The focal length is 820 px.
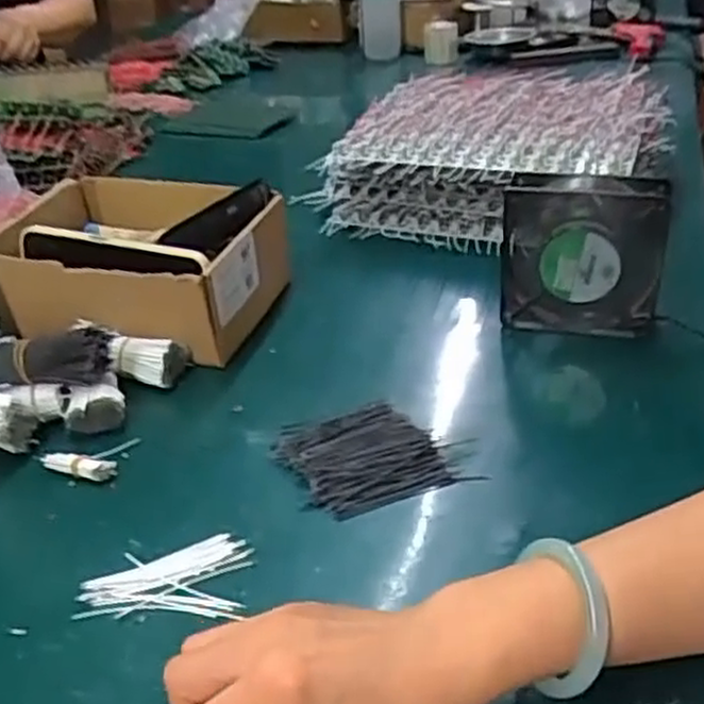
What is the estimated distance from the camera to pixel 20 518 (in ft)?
1.70

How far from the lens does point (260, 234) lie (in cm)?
68.6

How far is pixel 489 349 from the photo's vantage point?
26.27 inches

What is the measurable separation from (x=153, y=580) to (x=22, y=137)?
69.4cm

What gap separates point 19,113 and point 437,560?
78.2cm

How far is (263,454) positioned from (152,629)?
15.2 cm

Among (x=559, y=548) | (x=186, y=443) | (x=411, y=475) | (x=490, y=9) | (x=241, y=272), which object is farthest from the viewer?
(x=490, y=9)

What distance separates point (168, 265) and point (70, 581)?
251 millimetres

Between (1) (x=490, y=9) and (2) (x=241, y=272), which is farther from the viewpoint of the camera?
(1) (x=490, y=9)

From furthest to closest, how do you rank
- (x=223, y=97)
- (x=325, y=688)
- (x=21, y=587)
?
(x=223, y=97)
(x=21, y=587)
(x=325, y=688)

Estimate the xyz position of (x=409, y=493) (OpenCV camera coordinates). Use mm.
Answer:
(37, 91, 514)

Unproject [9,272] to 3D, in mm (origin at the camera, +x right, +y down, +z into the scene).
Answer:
(-273, -62, 660)

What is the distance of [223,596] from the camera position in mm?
454

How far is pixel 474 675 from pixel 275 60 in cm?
144.4

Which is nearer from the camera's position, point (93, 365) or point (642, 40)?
point (93, 365)

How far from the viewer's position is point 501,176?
2.509 ft

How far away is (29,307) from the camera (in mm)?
700

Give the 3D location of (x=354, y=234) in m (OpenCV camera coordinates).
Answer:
(0.003, -0.118, 0.843)

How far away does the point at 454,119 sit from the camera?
2.843 feet

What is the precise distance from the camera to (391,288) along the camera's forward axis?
76.4cm

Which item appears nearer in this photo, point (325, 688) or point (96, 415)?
point (325, 688)

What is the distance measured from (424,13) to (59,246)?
114.1cm

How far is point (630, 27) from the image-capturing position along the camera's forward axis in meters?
1.55
